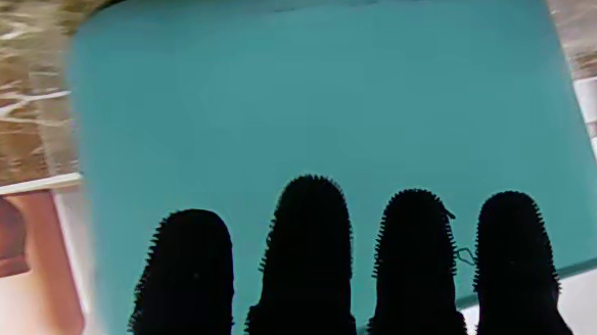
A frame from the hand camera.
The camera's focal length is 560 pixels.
Say the depth of the container at 336,99. No need to be exact. Spell it out.

two hundred thirty-one millimetres

Say the depth of pixel 443,129. No need to be exact. Spell it out.

two hundred thirty-five millimetres

I'm wondering how far the container at 336,99 is from pixel 189,181. No need to be exact. Spell it out.

sixty-five millimetres

Checking: how far is pixel 474,206 from my camera right now? No need to be exact. Spell it out.

two hundred twenty-eight millimetres

I'd like the distance from the camera to pixel 182,135. No need to be exact. Spell it out.

two hundred twenty-two millimetres

Please determine how far apart pixel 260,194 and pixel 577,176 are. No need to be exact. Spell it out.

one hundred forty-five millimetres

